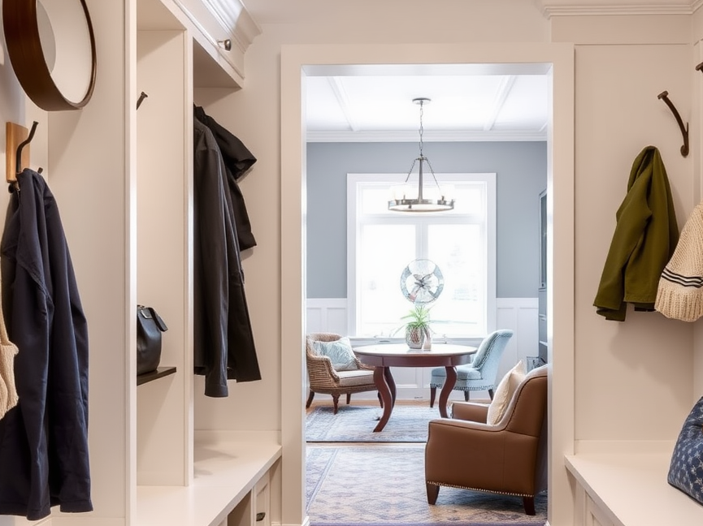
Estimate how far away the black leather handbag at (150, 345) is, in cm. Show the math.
Edge pixels: (150, 307), (150, 373)
Physical size ~ 22.2 cm
Apparent size = 373 - 307 = 66 px
Focal length ~ 850 px
Depth = focal length * physical size / apparent size = 850 * 22.2 / 66 = 285.9 cm
